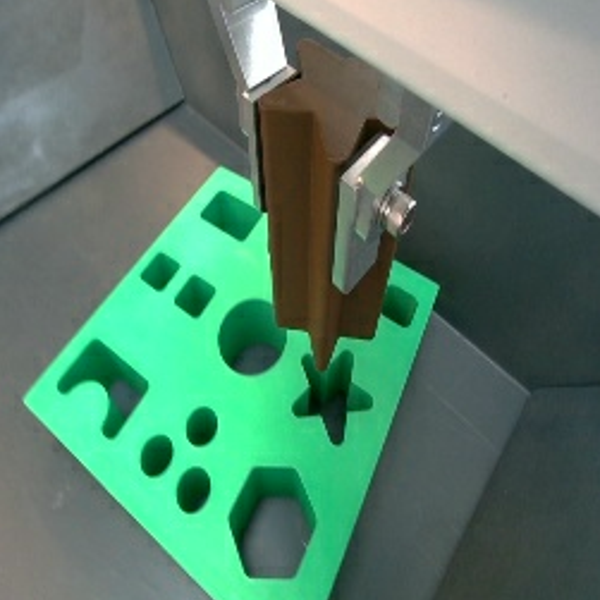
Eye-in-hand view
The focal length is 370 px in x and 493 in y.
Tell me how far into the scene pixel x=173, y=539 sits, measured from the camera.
22.0 centimeters

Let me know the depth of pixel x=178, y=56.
49.0 centimeters

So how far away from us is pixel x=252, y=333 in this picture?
33.0 centimeters

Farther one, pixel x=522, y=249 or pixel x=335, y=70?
pixel x=522, y=249

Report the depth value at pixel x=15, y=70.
41.9 centimeters

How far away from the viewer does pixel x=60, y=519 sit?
27.1 centimeters

